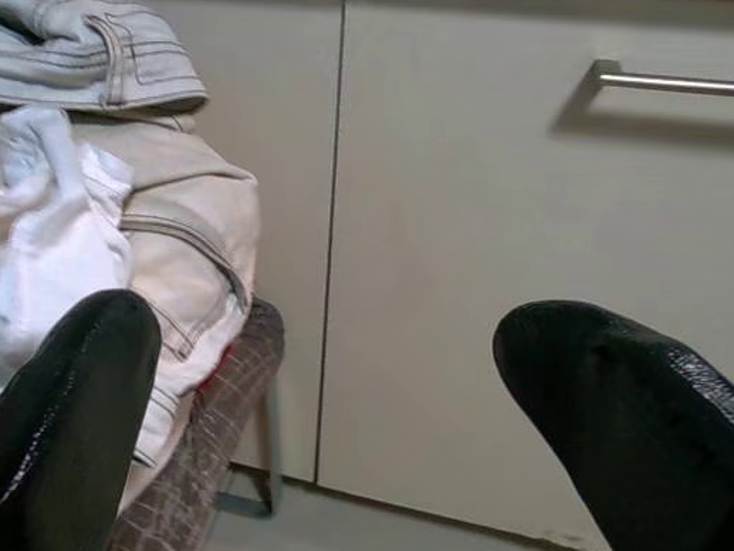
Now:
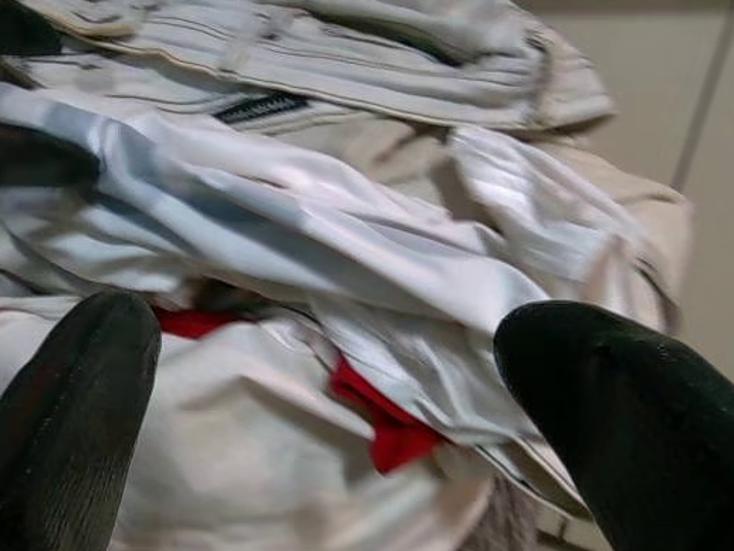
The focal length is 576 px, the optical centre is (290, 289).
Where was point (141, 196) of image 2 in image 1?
out of view
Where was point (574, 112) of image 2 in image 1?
[153, 95]
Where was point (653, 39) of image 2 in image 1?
[289, 24]
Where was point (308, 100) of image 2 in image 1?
out of view
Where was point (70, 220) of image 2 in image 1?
out of view
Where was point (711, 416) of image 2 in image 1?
on the gripper
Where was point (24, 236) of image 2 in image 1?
out of view
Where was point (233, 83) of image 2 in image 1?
out of view
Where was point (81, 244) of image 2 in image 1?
out of view
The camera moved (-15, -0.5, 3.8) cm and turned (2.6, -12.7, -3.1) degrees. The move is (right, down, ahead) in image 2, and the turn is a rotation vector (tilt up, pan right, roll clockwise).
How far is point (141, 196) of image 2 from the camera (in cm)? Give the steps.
Match in image 1: out of view, so can't triangulate
Depth ≈ 23.9 cm
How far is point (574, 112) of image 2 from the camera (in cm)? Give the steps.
Match in image 1: (153, 95)
Lens distortion: small
Without the rotation = (153, 95) rotated by (-2.6, 12.7, 3.1) degrees = (294, 125)
Parallax in x = 294 - 574 = -280 px
Pixels from centre = 294 - 290 = 4 px
Depth = (focal length × move right - pixels from centre × move ahead) / parallax = (576 × (-15) - 4 × 3.8) / (-280) = (-8640 - 15.2) / (-280) = -8655.2 / (-280) = 30.9 cm
